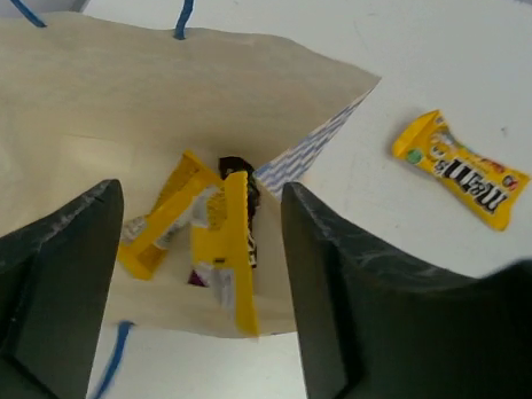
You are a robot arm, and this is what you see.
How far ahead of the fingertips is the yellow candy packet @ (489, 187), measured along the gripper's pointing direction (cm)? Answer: Still 16.4 centimeters.
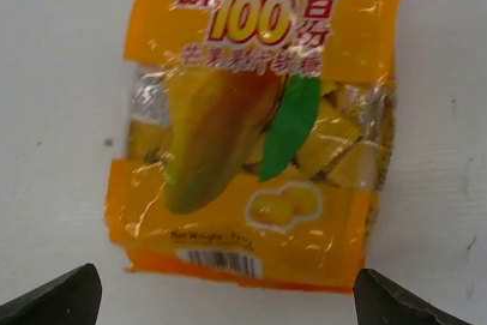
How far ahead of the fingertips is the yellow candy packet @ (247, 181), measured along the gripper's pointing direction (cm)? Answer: Still 7.5 centimeters.
